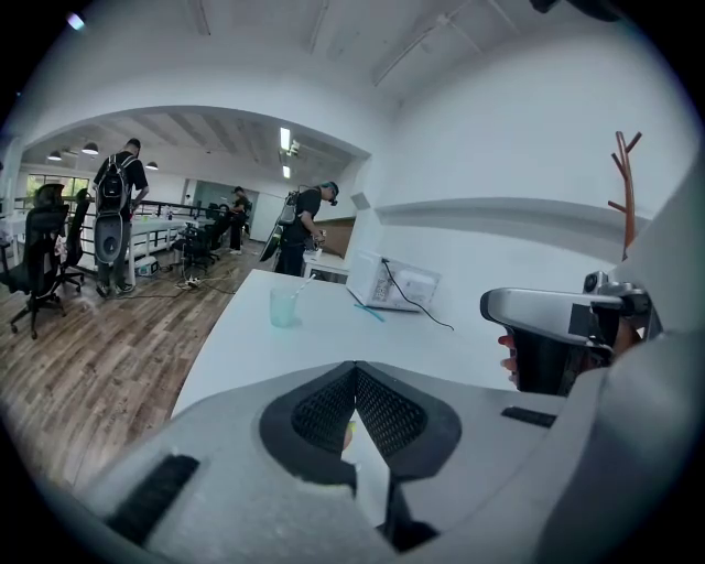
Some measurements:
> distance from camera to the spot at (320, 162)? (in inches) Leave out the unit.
152.0
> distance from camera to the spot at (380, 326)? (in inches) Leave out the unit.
24.8
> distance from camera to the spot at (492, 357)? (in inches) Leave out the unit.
22.6
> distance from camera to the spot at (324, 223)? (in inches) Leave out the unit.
168.1
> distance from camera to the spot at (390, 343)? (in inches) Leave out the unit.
20.7
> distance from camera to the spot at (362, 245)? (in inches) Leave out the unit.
75.2
